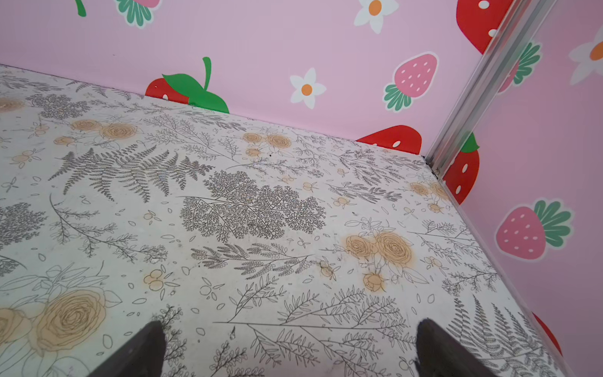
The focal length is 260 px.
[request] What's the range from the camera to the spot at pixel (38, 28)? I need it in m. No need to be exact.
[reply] 0.39 m
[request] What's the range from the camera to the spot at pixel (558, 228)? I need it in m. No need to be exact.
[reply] 0.29 m
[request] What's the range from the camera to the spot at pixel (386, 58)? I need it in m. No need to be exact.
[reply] 0.42 m
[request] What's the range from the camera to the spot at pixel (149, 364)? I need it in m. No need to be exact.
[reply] 0.08 m
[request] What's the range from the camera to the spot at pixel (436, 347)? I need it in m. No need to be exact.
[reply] 0.08 m
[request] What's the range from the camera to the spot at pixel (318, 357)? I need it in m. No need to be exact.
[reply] 0.18 m
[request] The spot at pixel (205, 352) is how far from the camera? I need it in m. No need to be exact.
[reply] 0.17 m
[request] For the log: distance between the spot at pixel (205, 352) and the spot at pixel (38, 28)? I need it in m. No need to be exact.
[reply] 0.54 m
